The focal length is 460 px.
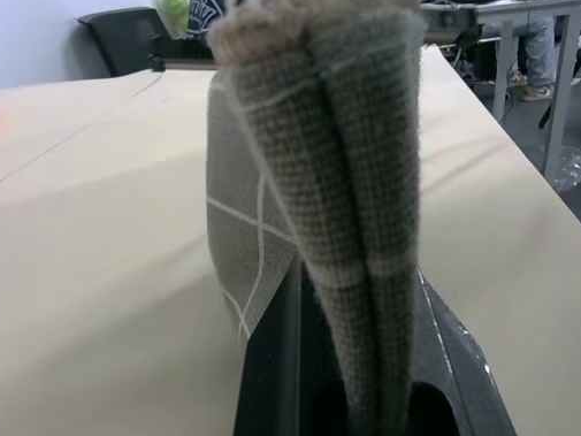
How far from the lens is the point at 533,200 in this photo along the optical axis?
246mm

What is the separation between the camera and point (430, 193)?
0.266 metres

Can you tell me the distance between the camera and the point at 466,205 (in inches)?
9.83

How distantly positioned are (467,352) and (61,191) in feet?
1.130

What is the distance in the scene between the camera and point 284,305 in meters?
0.073

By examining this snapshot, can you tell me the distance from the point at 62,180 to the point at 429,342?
362mm

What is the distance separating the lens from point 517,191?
257mm

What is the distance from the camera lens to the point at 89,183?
352 millimetres

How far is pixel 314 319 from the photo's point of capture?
0.226 ft

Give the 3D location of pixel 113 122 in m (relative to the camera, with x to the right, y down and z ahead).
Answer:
(-0.194, -0.105, 0.507)

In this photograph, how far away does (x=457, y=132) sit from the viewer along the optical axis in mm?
346

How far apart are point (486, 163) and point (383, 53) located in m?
0.268

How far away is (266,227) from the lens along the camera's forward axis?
0.380 feet

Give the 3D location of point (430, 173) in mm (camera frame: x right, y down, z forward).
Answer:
(91, -29, 289)

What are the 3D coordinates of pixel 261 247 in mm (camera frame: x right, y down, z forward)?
(-7, 8, 120)
